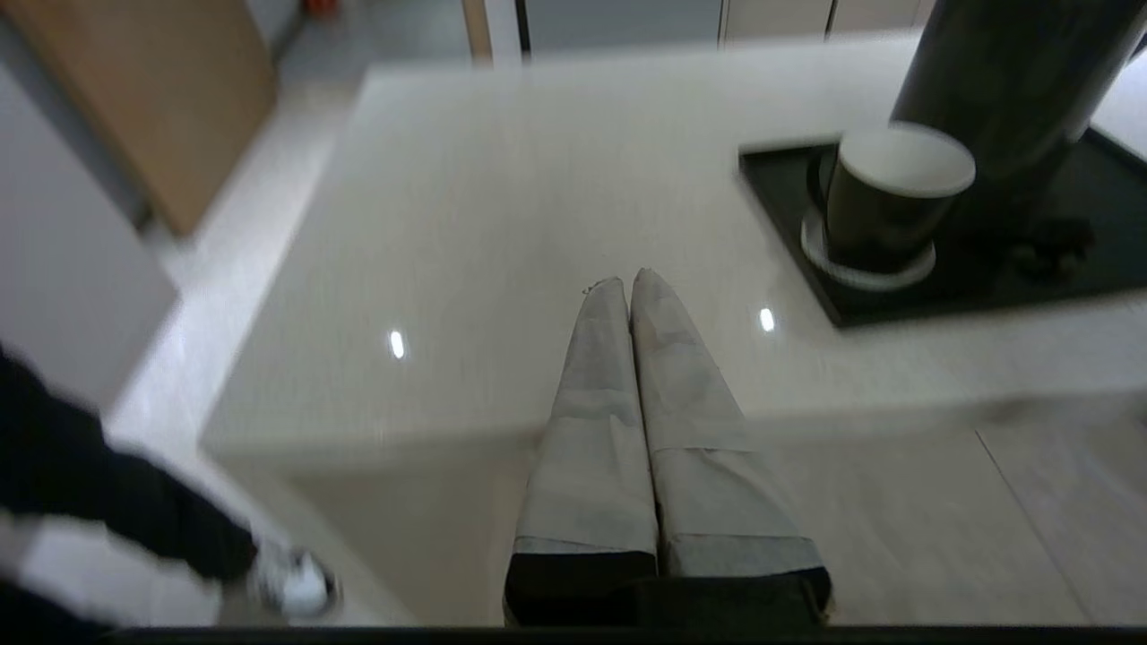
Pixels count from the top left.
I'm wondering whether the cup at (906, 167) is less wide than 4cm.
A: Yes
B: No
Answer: B
